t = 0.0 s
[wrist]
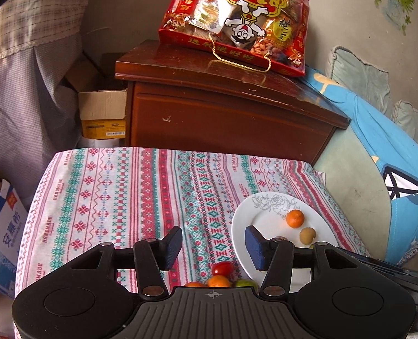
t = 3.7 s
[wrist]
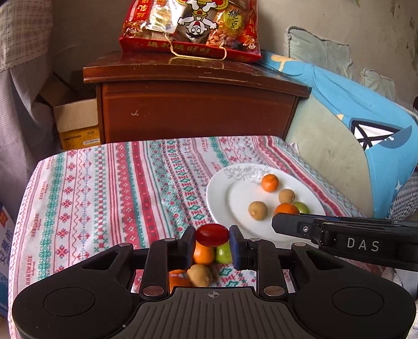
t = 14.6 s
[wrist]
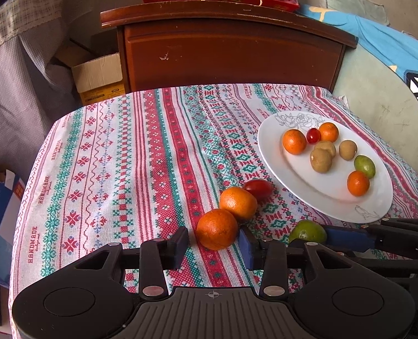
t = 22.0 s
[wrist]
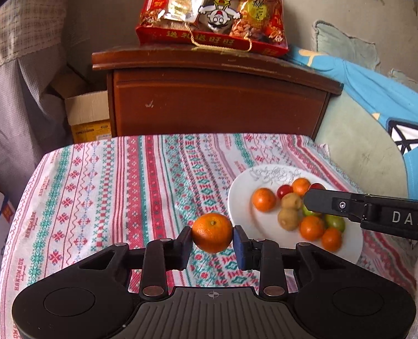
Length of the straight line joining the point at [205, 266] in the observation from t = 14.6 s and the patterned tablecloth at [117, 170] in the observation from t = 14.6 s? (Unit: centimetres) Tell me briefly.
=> Roughly 14.1 cm.
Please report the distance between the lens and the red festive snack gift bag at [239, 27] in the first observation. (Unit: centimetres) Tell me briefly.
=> About 41.0 cm.
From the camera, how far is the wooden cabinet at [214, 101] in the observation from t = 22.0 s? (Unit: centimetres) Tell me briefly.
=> The wooden cabinet at [214, 101] in the observation from t = 22.0 s sits about 35.3 cm away.
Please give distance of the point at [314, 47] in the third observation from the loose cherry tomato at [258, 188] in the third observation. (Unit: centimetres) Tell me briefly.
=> About 33.9 cm, straight-line.
